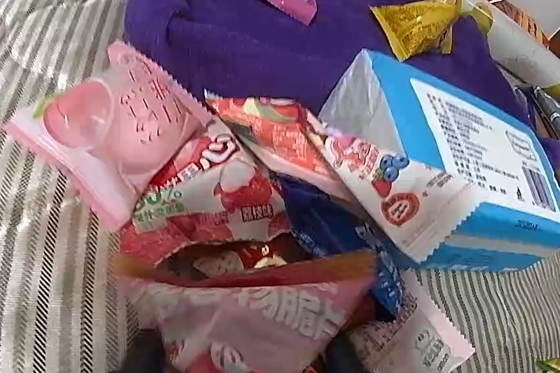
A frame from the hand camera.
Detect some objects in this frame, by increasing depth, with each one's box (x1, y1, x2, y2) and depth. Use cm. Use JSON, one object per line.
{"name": "red and white snack packet", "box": [306, 113, 483, 264], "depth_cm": 11.5}
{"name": "pink snack packet", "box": [4, 42, 212, 231], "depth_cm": 12.8}
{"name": "dark blue snack packet", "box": [272, 174, 404, 320], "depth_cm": 13.7}
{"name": "red and white snack packet", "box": [120, 119, 290, 265], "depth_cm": 14.0}
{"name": "red and white snack packet", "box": [208, 97, 354, 202], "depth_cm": 15.6}

